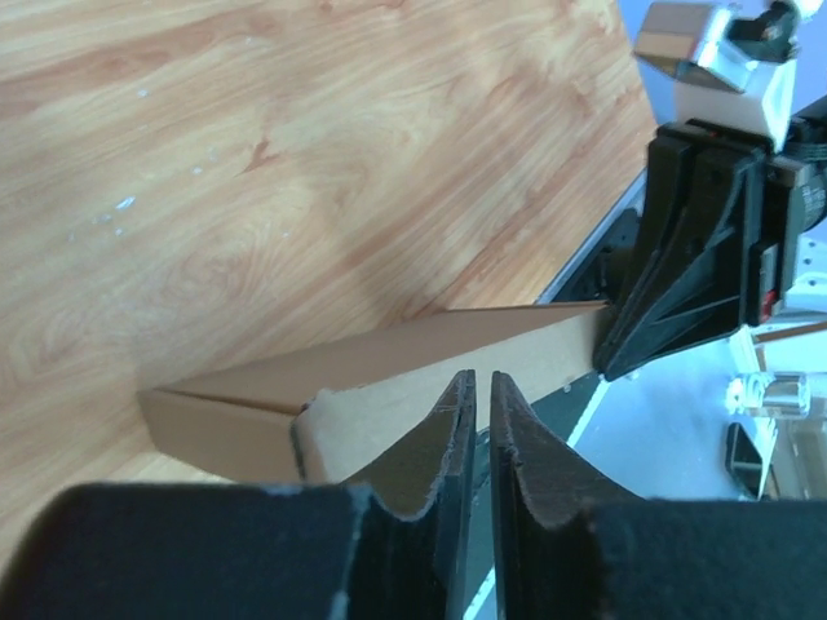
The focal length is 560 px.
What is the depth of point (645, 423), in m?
0.612
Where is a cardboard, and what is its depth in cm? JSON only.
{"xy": [288, 419], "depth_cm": 16.2}
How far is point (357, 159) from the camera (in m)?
0.351
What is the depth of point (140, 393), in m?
0.251
